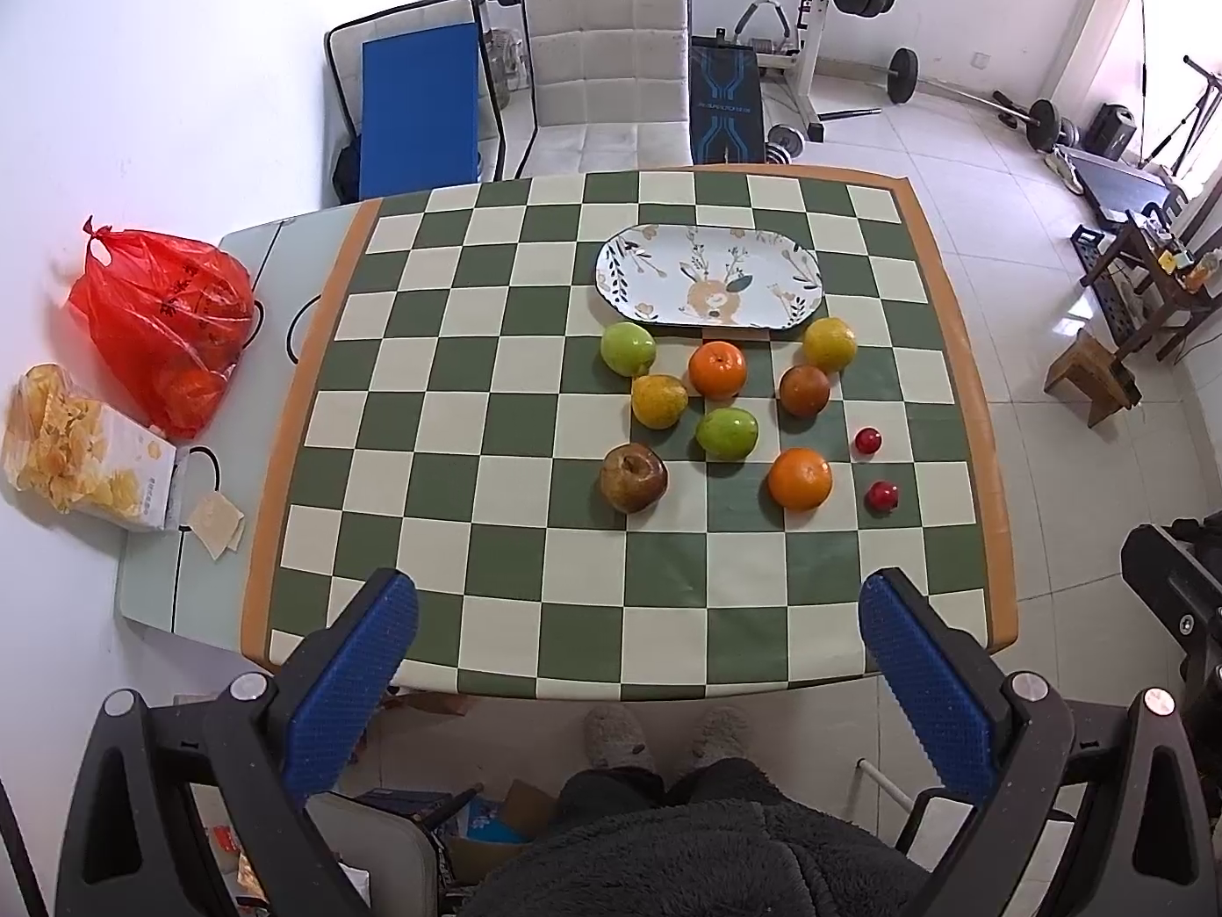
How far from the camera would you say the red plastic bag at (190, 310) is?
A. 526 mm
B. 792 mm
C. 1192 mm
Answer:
A. 526 mm
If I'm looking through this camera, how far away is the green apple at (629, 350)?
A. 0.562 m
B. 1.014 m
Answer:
A. 0.562 m
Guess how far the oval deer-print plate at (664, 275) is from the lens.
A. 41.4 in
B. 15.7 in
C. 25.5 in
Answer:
C. 25.5 in
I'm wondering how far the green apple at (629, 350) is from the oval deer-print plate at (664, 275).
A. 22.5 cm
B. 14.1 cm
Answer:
B. 14.1 cm
